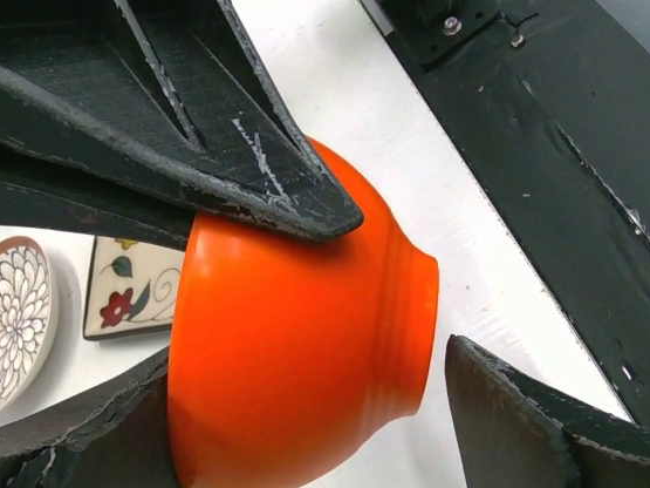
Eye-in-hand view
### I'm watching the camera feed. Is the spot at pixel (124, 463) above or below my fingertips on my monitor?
Below

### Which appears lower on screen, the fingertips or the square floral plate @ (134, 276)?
The fingertips

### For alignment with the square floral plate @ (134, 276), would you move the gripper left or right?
Left

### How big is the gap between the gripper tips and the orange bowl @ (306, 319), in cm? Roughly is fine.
4 cm

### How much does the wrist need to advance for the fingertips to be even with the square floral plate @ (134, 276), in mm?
236 mm

